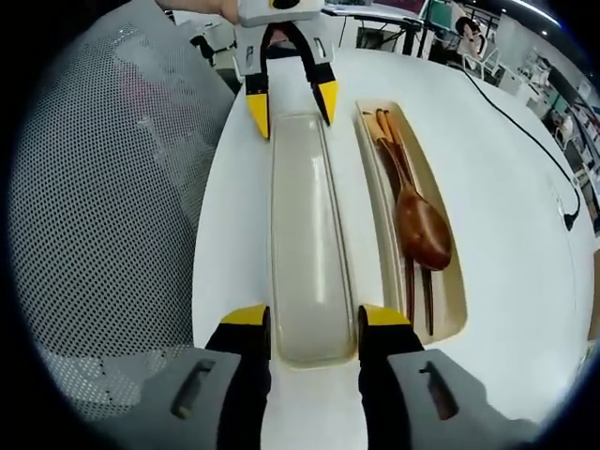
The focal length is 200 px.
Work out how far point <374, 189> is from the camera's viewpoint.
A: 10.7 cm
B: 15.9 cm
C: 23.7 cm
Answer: B
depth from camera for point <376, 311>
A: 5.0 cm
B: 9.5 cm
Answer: B
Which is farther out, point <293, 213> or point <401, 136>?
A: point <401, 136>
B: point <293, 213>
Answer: A
